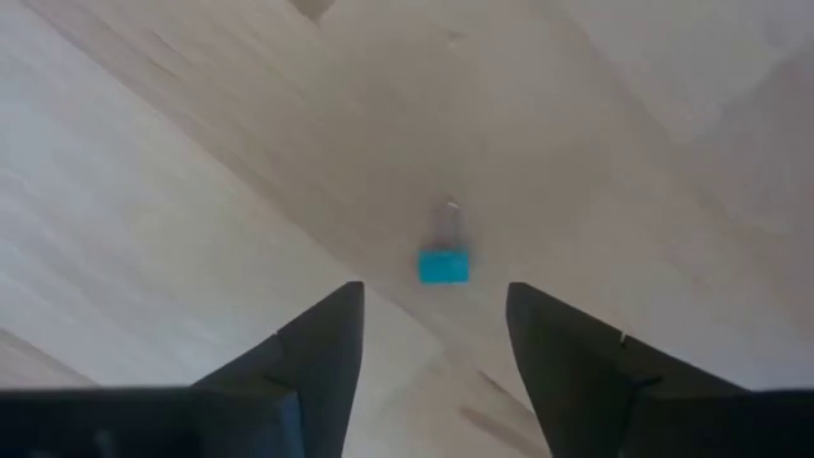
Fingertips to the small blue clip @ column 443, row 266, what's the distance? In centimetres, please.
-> 1.7 cm
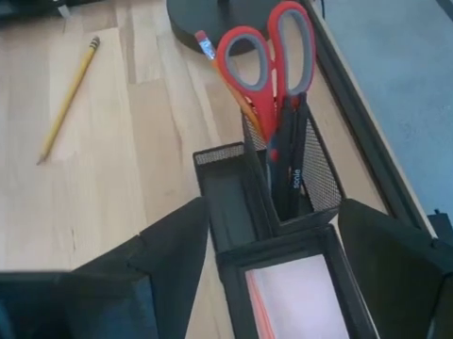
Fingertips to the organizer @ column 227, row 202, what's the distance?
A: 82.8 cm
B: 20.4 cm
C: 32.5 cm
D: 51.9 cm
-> B
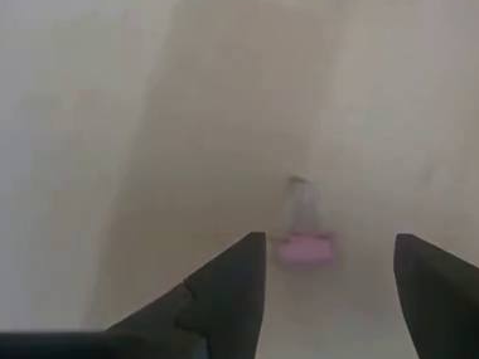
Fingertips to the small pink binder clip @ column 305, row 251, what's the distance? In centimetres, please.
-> 1.1 cm
